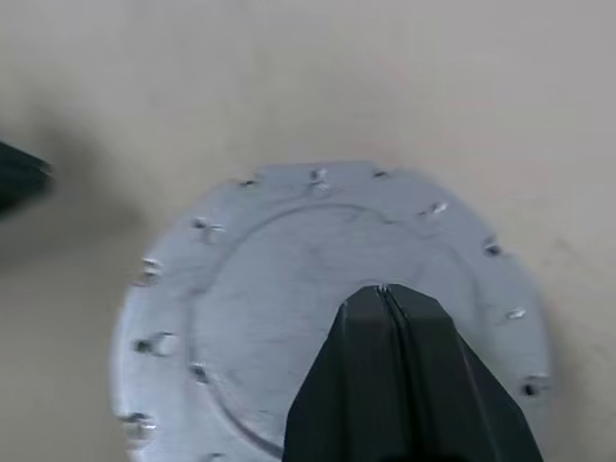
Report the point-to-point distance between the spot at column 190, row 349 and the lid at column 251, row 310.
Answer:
1.4cm
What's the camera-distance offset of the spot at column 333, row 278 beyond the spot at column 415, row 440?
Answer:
4.4cm
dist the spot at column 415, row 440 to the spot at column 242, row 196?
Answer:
7.1cm
